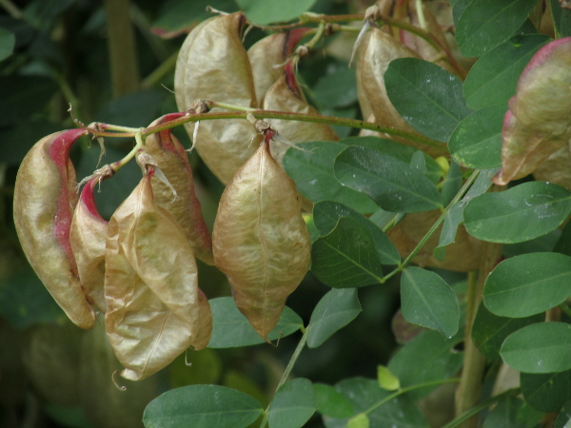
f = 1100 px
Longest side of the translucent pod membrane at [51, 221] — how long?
Around 0.058m long.
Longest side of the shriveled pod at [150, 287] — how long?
Around 0.055m long.
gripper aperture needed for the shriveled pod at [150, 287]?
Just about 0.026m.
